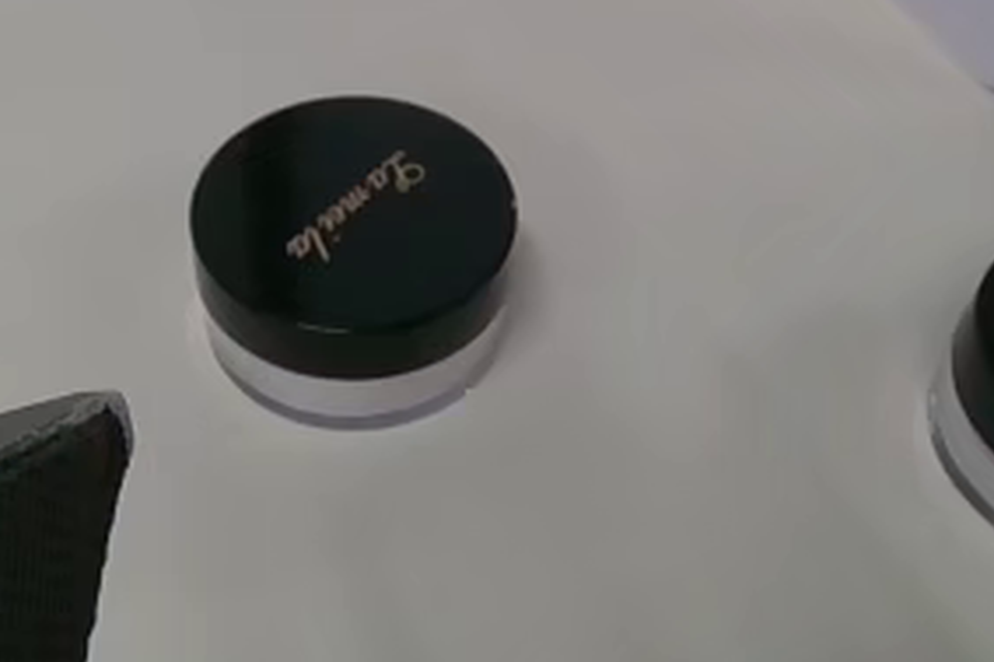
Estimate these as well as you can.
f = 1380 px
camera frame is x right, y down, z forward. where is the black round compact, in cm? (-1.9, -1.7, 22.0)
